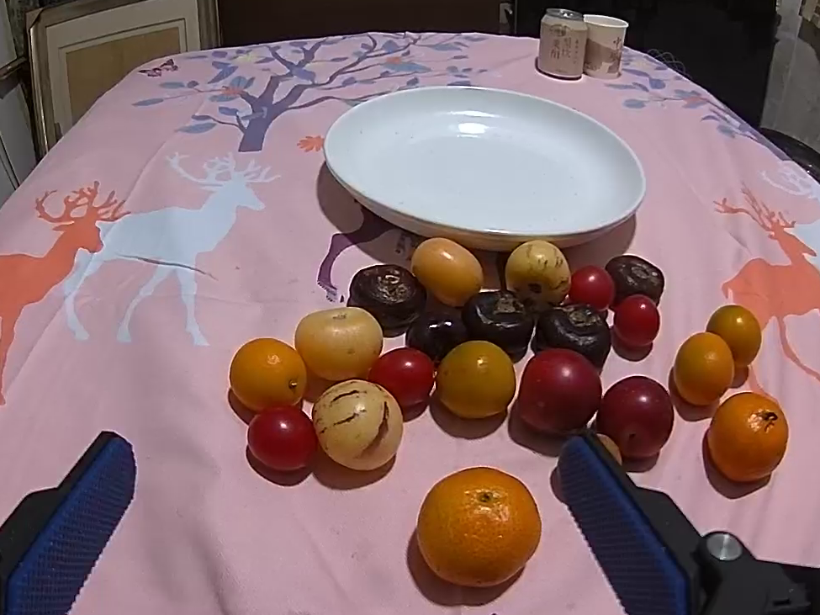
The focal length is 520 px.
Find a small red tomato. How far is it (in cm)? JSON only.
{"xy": [402, 371], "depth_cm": 24.1}
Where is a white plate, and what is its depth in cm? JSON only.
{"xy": [495, 170], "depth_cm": 41.1}
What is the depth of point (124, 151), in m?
0.479
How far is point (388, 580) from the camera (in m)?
0.182
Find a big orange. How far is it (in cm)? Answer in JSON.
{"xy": [477, 534], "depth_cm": 16.2}
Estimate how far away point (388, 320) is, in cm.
28.5
